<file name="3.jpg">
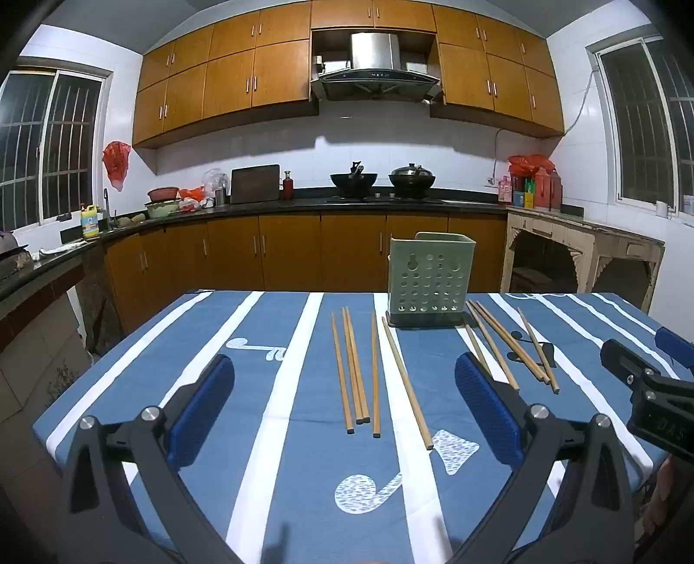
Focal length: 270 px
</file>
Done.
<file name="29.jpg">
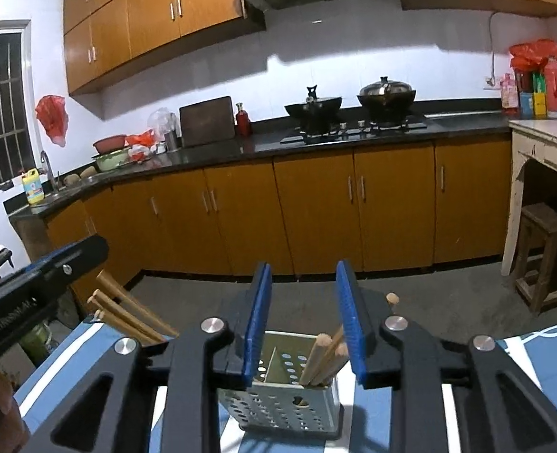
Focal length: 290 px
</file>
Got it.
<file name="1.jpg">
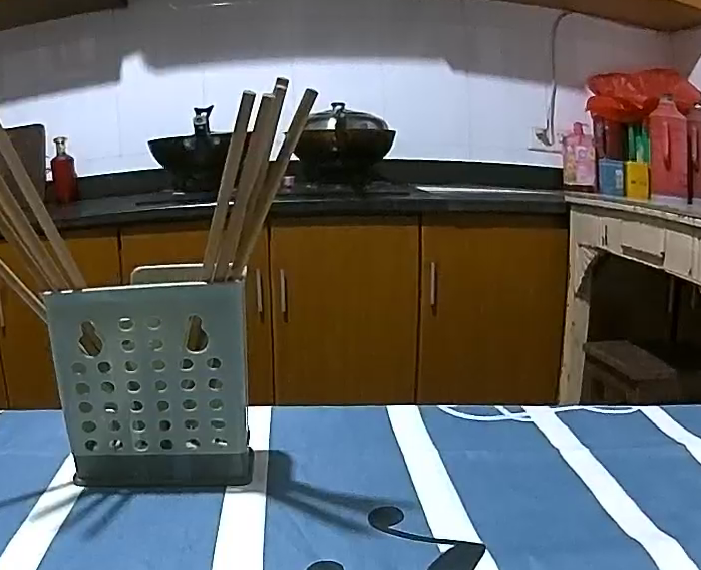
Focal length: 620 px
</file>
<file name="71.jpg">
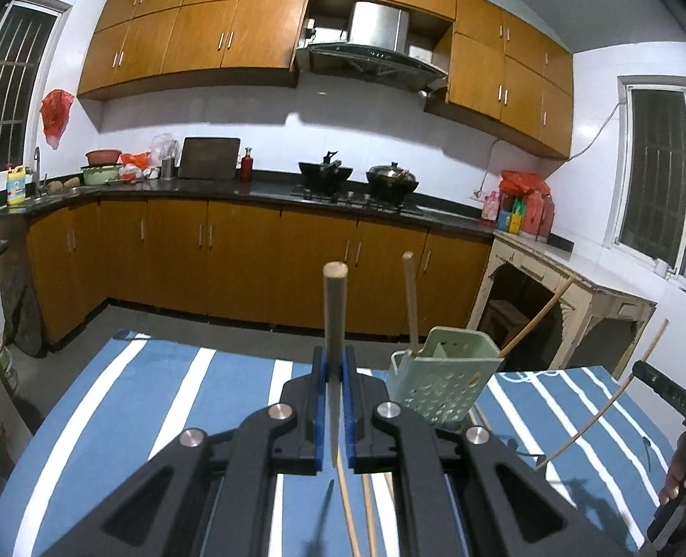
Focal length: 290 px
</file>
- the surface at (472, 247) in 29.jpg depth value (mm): 1313
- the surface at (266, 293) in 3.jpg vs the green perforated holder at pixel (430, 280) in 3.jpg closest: green perforated holder at pixel (430, 280) in 3.jpg
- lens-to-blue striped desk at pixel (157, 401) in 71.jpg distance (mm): 309
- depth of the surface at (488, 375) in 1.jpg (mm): 1670
